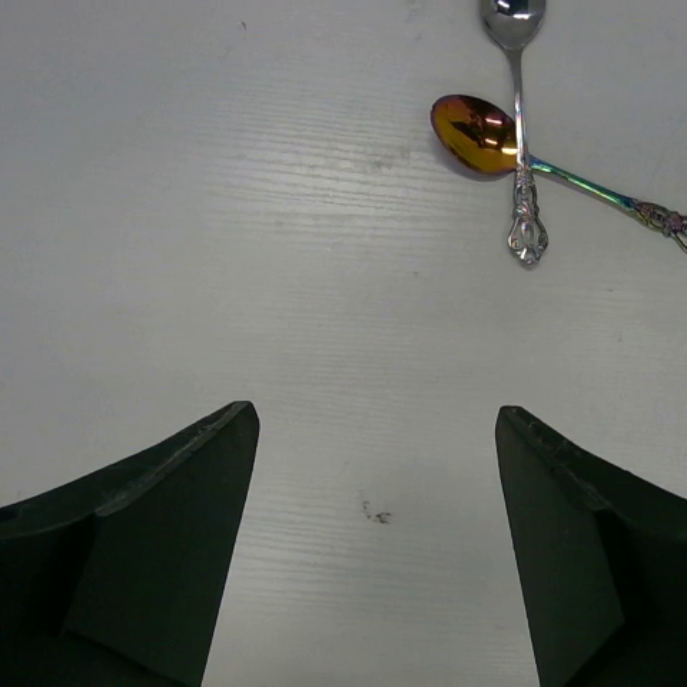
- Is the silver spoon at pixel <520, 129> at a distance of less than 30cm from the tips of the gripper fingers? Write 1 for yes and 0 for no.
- 1
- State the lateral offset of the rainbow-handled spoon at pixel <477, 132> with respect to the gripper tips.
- 4.4cm to the right, roughly.
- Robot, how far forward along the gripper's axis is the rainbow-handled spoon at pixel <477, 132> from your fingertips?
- Roughly 17.3cm ahead of the tips.
